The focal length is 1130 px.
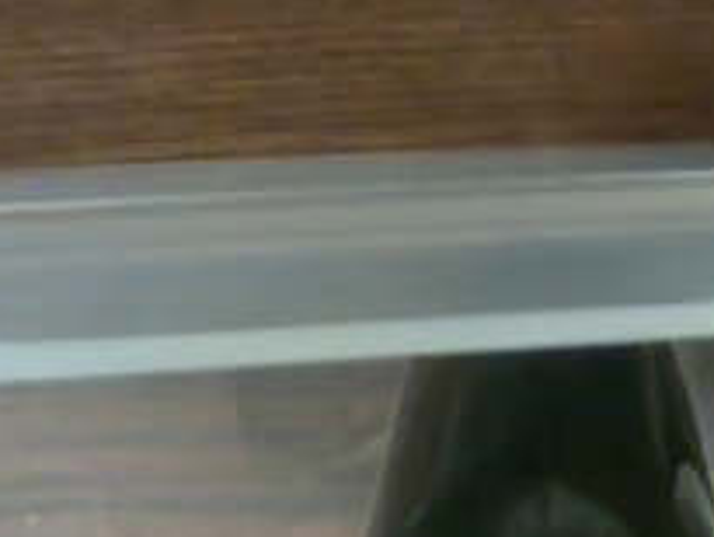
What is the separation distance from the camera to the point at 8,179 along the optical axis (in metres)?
0.149

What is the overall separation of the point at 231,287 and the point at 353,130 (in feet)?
0.326

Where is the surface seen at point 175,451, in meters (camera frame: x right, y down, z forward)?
(-0.023, 0.025, 0.156)

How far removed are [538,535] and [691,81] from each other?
0.076 metres

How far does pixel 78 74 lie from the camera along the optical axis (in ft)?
0.481

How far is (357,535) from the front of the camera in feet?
0.516

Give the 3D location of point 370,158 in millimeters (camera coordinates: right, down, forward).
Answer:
(2, -14, 146)

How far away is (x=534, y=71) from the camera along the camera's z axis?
0.142 m

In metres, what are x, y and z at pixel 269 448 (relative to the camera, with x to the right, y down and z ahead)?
(-0.011, 0.024, 0.155)

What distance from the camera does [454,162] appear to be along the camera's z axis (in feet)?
0.475

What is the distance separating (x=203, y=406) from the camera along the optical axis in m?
0.154

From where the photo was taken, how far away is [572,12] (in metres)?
0.140

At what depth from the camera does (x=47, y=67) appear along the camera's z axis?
5.77 inches

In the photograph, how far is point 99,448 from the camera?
15.6 cm
